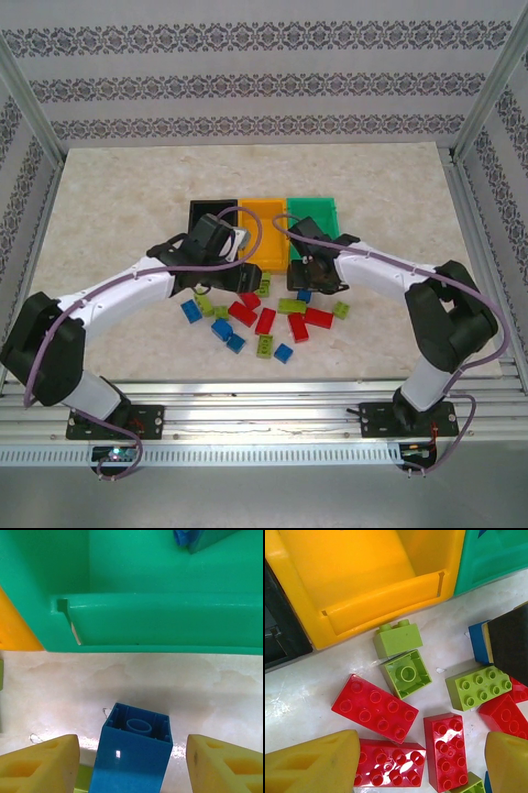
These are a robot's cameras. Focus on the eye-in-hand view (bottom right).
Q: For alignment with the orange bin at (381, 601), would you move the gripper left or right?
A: left
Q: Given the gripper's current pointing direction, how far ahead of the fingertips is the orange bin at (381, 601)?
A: approximately 3.4 in
